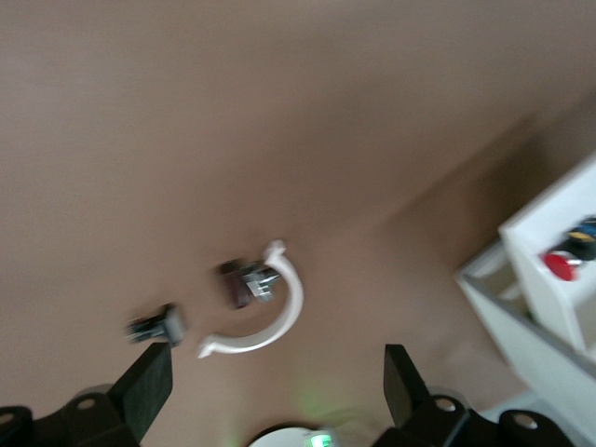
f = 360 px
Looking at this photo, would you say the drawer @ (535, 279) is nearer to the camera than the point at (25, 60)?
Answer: no
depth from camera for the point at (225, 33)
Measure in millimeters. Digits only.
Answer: 372
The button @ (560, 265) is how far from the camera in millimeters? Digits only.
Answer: 405
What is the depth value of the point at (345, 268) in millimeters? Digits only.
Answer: 541
